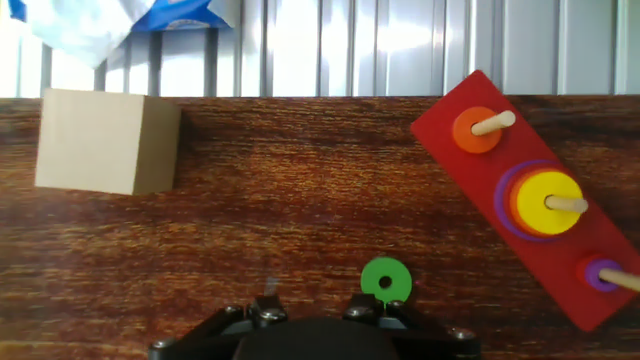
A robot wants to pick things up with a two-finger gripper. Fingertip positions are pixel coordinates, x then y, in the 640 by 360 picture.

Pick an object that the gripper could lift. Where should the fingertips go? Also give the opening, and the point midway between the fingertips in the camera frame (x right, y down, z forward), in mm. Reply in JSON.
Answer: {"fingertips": [[70, 197], [163, 89]], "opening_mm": 90, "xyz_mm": [-130, -20, 286]}

